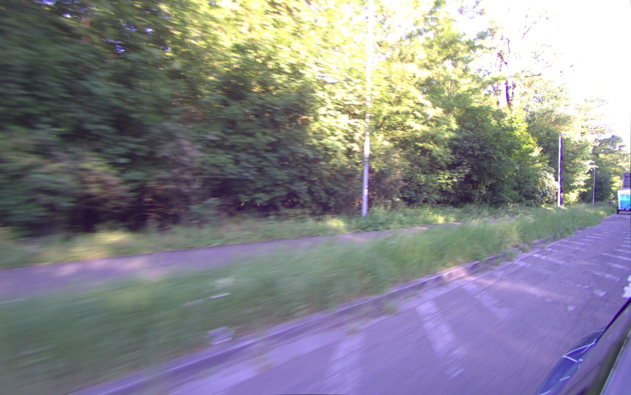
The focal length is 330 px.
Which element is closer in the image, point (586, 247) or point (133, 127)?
point (133, 127)

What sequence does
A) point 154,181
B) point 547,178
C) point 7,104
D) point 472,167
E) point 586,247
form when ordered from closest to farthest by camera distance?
point 7,104
point 154,181
point 586,247
point 472,167
point 547,178

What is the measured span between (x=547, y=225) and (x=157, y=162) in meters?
14.2

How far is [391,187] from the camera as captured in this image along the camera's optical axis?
15.3m

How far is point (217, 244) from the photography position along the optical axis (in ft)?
24.9

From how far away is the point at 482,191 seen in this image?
2165cm

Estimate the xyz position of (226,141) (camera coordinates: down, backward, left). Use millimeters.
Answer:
(-1344, -8723, 2254)

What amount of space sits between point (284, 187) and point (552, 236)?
943 cm

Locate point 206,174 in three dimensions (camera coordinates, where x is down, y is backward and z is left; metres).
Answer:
(-0.47, -8.44, 2.71)

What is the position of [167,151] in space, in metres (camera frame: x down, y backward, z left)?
(-0.98, -7.96, 3.50)

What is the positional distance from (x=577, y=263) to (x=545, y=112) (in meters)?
48.5

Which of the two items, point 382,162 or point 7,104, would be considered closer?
point 7,104

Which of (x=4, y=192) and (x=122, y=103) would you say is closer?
(x=4, y=192)

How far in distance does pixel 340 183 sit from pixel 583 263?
7.36 m

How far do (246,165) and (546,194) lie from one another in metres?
31.7

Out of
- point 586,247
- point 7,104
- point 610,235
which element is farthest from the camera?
point 610,235

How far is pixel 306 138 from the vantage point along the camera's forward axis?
10.5m

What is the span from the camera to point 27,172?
6.15 metres

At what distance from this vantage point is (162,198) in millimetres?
9589

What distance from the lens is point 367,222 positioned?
11.7 meters

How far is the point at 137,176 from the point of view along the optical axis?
24.4 ft

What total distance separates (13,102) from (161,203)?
3.92 meters

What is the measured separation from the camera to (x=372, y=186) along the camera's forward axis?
16703 millimetres
